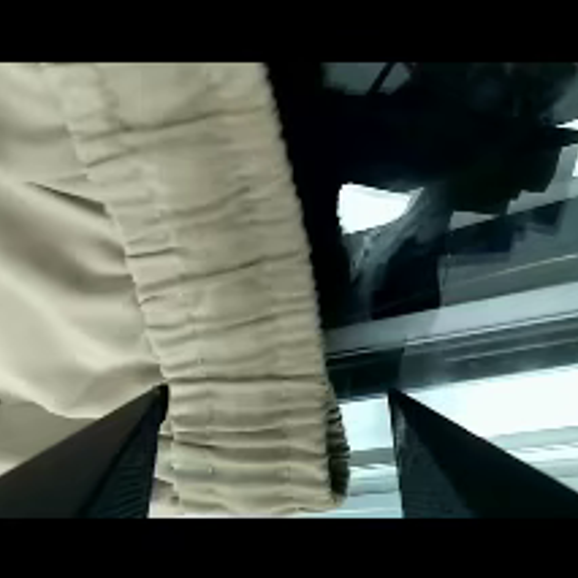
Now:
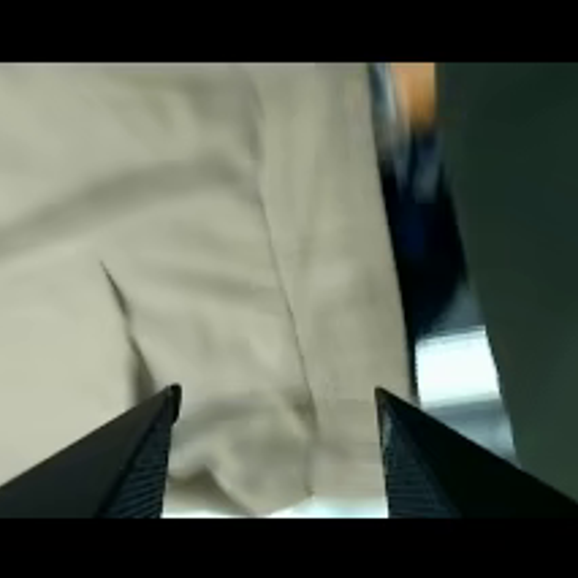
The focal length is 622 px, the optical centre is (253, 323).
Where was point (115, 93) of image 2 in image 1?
out of view
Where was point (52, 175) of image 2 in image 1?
out of view
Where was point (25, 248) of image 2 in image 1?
out of view
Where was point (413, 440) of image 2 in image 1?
on the gripper
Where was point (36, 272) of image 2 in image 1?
out of view
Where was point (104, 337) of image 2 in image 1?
out of view
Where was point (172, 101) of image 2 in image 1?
out of view
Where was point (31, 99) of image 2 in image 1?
out of view
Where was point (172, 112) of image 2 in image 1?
out of view
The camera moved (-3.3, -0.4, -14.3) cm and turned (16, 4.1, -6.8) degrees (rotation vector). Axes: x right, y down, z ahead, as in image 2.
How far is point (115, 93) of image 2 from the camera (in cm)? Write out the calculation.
Same point in image 1: out of view, so can't triangulate
Depth by eye ≈ 29.1 cm
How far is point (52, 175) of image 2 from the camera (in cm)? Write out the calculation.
Same point in image 1: out of view, so can't triangulate
Depth by eye ≈ 31.1 cm
